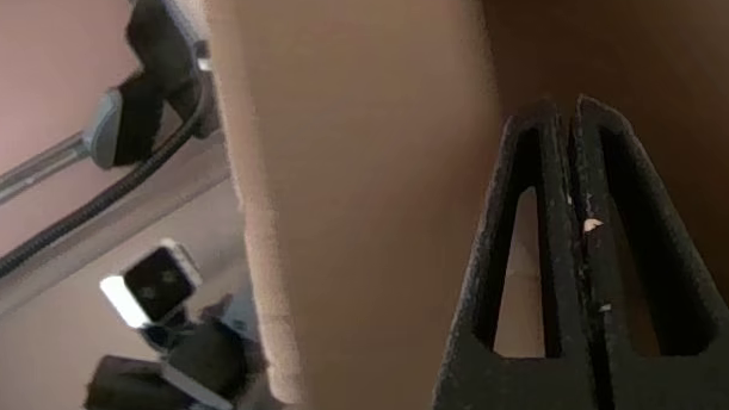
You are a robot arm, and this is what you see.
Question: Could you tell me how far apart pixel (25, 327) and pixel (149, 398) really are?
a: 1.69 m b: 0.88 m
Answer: b

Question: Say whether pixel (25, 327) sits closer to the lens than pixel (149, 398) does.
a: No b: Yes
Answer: a

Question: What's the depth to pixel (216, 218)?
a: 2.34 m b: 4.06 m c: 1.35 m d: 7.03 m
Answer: c

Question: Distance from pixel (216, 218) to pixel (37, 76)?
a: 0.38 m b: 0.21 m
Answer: a

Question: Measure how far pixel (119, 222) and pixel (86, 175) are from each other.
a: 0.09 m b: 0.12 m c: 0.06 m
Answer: b

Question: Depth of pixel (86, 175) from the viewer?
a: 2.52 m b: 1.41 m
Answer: b

